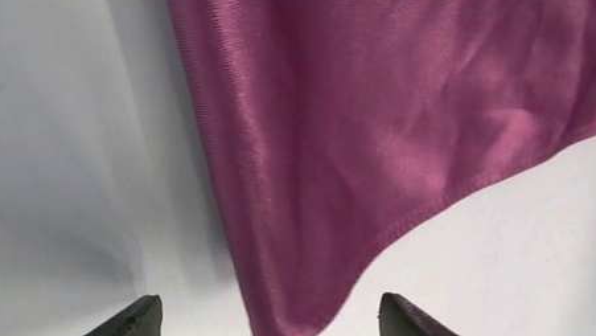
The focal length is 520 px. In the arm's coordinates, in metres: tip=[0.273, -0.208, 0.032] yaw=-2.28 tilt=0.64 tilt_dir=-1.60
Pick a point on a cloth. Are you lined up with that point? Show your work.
Cloth: at (383, 69)
Where the gripper would land if lowered vertically: (234, 271)
Error right in the picture ≈ 0.056 m
Error up in the picture ≈ 0.058 m
Picture right, in the arm's axes = (cos(yaw), sin(yaw)) = (cos(-2.28), sin(-2.28)) = (-0.651, -0.759)
Picture up, in the arm's axes = (-sin(yaw), cos(yaw)) = (0.759, -0.651)
Move = error right × picture right + error up × picture up = 0.056 × (-0.651, -0.759) + 0.058 × (0.759, -0.651) = (0.008, -0.080) m
Goal = tip + move = (0.273, -0.208) + (0.008, -0.080) = (0.281, -0.288) m
Distance to move = √(0.008² + (-0.080)²) = 0.080 m
Lined up (within 0.02 m)? 0.080 ≥ 0.02, so no
